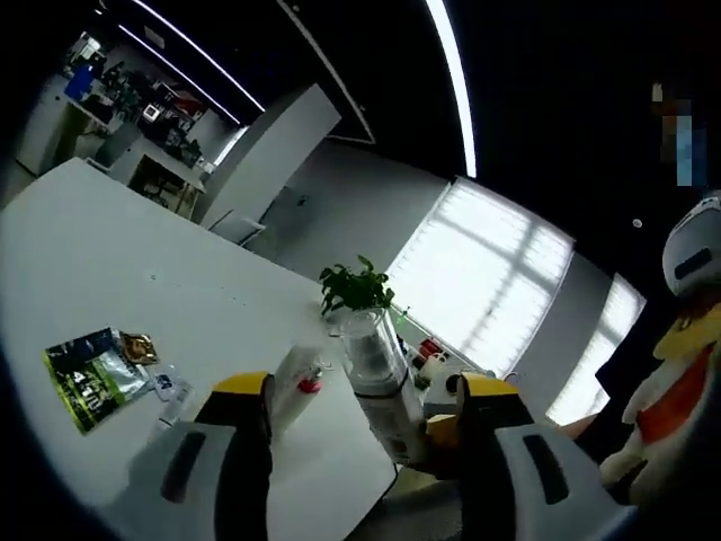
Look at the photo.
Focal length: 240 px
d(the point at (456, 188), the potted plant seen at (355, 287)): 2.38 meters
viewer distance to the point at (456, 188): 2.77 meters
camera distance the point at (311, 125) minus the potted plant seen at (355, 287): 1.63 meters
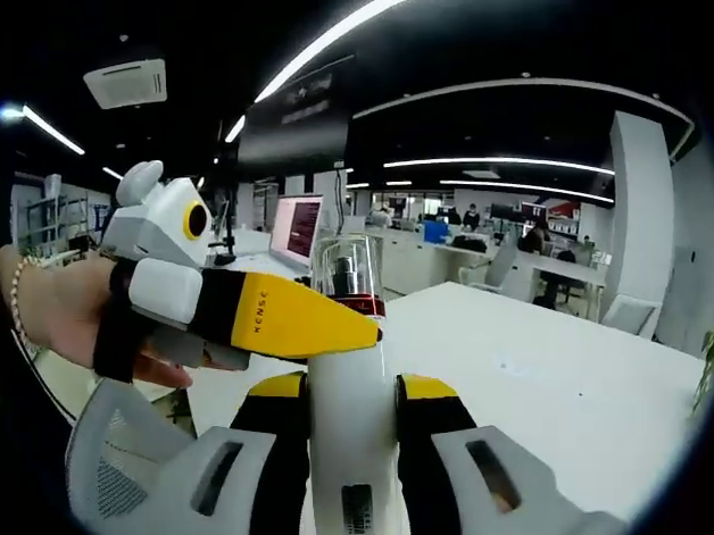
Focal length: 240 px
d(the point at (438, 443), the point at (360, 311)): 0.07 meters
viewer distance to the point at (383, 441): 0.08 meters
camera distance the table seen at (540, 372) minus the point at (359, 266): 0.30 meters
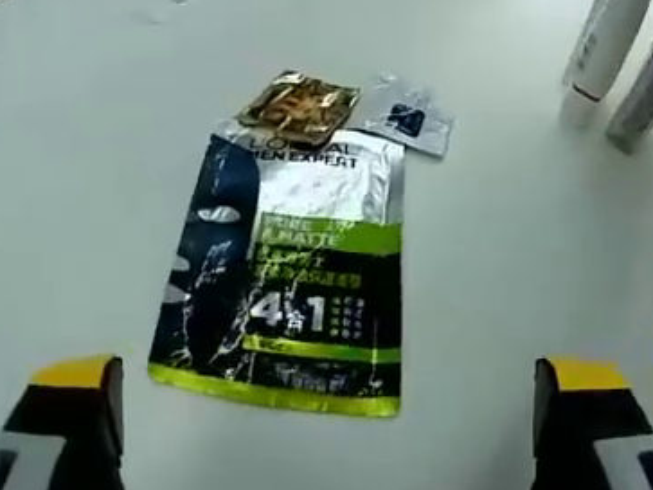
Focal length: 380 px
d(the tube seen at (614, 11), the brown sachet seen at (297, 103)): 0.22 meters
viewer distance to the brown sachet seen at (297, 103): 0.24 meters
